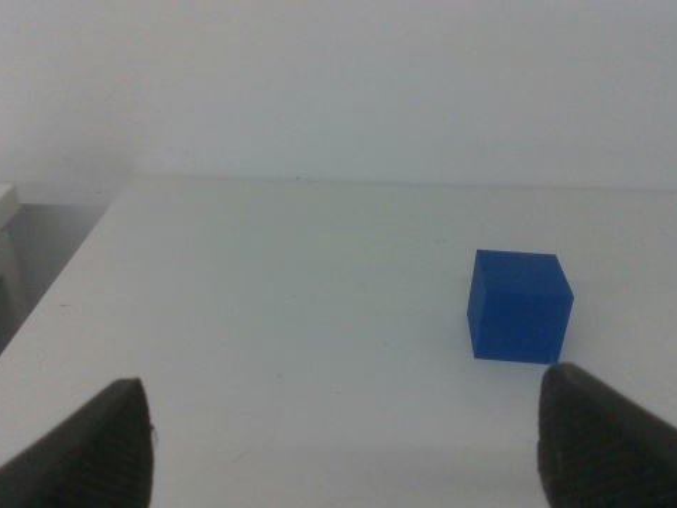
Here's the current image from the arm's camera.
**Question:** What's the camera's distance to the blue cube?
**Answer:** Approximately 36.4 cm.

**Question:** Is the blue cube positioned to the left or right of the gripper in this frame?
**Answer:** Right.

